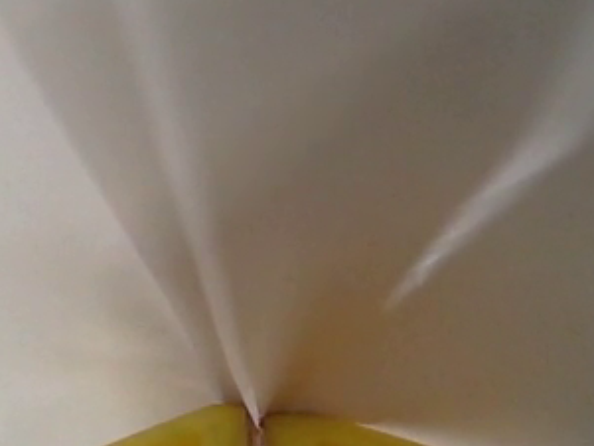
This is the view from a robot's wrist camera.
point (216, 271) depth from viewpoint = 77 millimetres
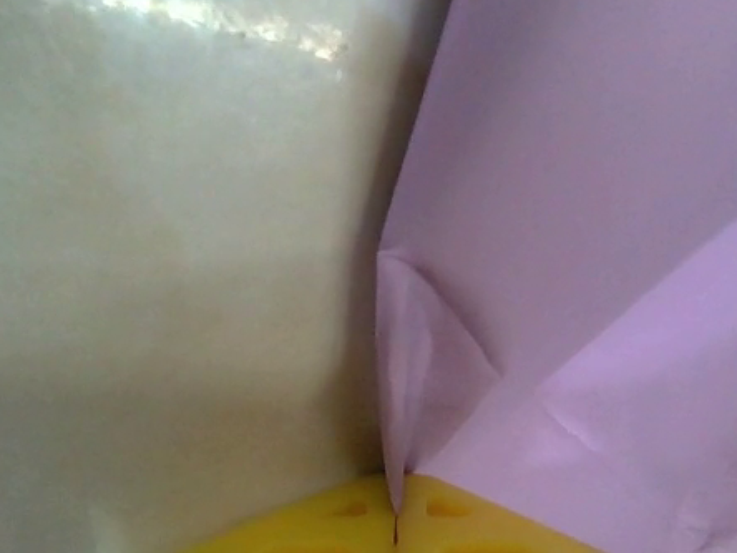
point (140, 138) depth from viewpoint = 50 millimetres
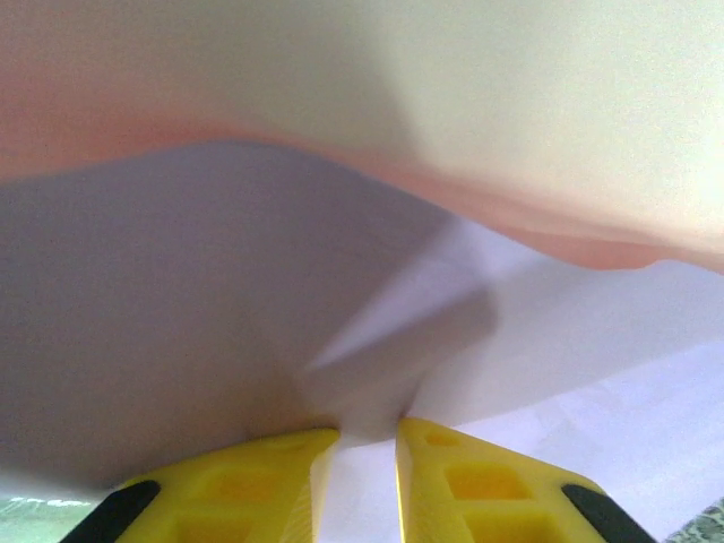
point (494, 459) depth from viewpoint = 72 millimetres
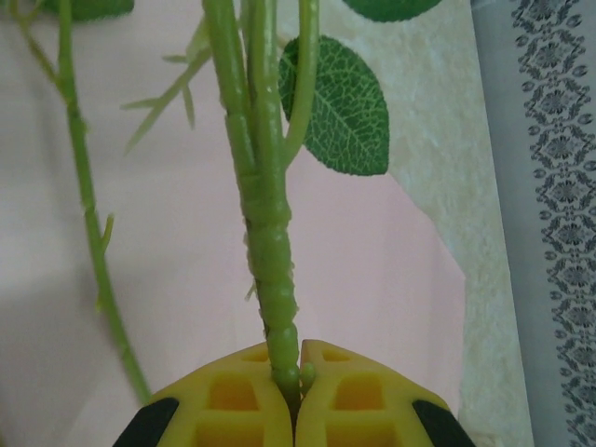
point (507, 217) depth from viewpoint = 536 millimetres
